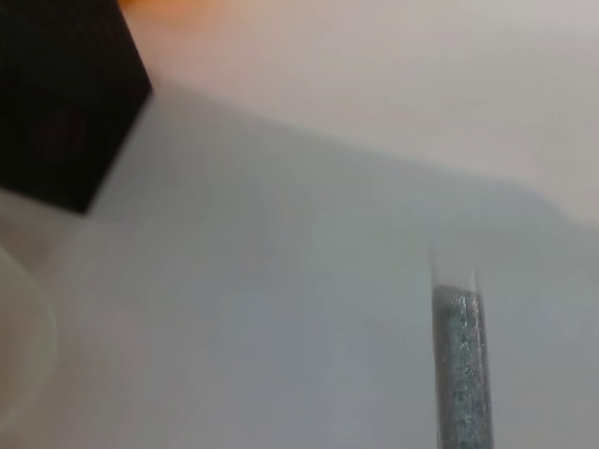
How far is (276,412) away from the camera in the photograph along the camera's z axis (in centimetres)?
25.6

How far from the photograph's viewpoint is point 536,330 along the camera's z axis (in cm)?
26.9

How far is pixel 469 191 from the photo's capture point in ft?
0.979

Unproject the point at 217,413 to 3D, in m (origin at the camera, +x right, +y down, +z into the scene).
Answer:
(-0.031, 0.072, 0.258)

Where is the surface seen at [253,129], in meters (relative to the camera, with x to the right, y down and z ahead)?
(-0.021, -0.044, 0.316)

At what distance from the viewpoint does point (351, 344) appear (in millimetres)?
266

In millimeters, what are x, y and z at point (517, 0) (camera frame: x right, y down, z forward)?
(107, -110, 339)

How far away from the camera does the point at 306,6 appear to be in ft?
1.142

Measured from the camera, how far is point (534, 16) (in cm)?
33.7

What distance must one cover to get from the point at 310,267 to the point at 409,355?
2.11 inches

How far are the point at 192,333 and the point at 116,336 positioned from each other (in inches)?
1.25

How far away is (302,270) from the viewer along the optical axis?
0.918ft

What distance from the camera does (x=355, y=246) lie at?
0.937 ft

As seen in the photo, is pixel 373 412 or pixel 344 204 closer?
pixel 373 412

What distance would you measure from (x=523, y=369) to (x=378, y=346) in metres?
0.056

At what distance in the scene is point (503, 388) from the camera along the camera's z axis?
0.851ft

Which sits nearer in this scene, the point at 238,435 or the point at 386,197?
the point at 238,435

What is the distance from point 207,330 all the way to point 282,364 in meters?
0.034

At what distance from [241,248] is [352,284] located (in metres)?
0.049

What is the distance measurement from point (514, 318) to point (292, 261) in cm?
9.3
